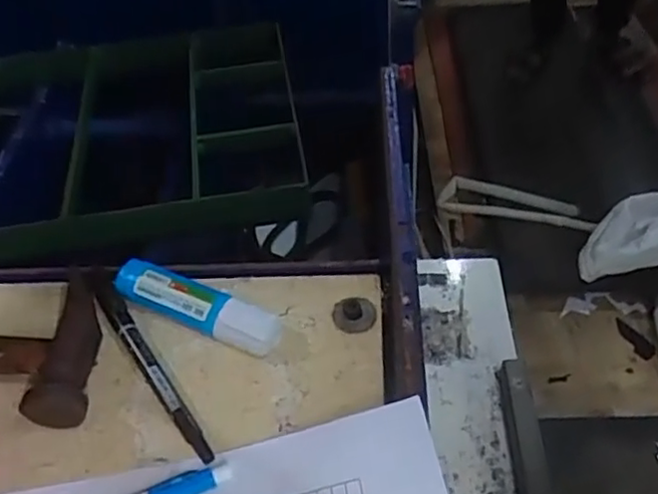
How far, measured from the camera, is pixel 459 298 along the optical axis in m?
0.785

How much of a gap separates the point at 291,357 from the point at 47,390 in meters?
0.118

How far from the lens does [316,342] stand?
34.6 centimetres

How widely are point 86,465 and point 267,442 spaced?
0.087 meters

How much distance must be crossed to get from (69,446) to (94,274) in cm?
10.7

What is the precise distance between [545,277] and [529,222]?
180mm

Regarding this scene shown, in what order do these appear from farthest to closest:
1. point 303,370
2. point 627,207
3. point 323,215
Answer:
point 627,207 > point 323,215 > point 303,370

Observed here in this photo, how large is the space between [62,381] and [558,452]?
4.794 ft

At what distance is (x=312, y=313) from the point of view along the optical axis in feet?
1.176

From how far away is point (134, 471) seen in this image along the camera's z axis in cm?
30.6

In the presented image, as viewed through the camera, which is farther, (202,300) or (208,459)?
(202,300)

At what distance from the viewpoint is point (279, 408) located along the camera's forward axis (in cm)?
32.2

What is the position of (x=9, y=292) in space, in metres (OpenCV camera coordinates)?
(-0.188, 0.027, 0.385)

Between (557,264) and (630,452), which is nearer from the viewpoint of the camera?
(630,452)

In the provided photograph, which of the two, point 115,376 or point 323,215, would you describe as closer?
point 115,376

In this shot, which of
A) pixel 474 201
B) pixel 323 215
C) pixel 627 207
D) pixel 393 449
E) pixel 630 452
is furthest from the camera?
pixel 474 201

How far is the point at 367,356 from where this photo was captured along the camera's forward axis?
337 mm

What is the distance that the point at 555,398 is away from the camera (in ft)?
6.004

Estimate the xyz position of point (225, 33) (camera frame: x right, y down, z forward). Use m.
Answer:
(-0.085, -0.177, 0.541)

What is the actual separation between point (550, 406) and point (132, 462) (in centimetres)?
170.0

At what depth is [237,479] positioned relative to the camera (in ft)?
0.968

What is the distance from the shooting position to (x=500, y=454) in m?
0.650

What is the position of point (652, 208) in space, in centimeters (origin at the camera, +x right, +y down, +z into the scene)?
(92.7, -11.0, 187.3)
